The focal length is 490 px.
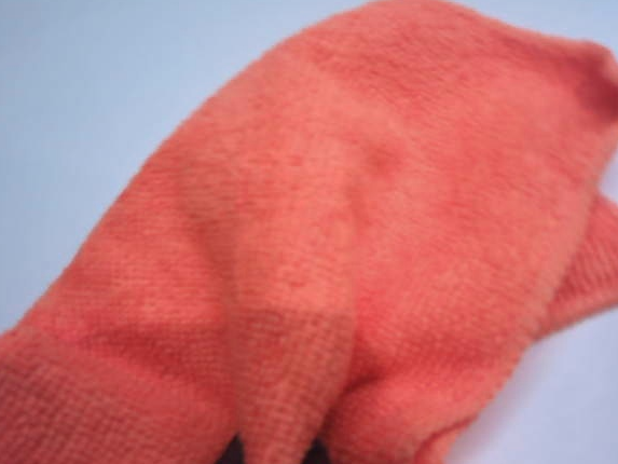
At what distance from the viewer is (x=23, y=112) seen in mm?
162

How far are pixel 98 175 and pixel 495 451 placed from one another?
0.413ft

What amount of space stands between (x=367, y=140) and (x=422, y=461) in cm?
6.9

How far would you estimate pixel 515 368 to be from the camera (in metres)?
0.10

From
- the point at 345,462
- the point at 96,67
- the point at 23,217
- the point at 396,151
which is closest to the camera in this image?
the point at 345,462

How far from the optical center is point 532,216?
111mm

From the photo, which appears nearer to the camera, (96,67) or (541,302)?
(541,302)

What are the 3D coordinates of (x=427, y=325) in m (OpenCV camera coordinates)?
(0.025, 0.019, 0.100)

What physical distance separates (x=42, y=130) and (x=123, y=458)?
0.11 m

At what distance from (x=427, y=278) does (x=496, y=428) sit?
34 millimetres

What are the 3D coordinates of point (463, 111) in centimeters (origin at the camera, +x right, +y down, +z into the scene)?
(3.8, -3.0, 12.1)

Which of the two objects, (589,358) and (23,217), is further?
(23,217)

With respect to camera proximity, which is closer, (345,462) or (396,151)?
(345,462)

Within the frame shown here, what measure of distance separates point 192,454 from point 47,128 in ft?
0.38

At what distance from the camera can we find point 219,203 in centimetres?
10.3

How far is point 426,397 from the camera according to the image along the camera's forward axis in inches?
3.81

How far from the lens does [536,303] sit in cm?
10.4

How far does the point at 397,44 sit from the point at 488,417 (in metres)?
0.09

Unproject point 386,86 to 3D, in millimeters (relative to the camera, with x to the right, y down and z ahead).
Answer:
(19, -35, 120)

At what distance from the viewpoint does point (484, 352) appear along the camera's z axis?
101 millimetres

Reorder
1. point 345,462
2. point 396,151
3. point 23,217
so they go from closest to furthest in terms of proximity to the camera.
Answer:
point 345,462 < point 396,151 < point 23,217

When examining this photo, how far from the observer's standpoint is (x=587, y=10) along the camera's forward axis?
14.1 centimetres

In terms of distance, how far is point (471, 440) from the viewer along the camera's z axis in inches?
3.95
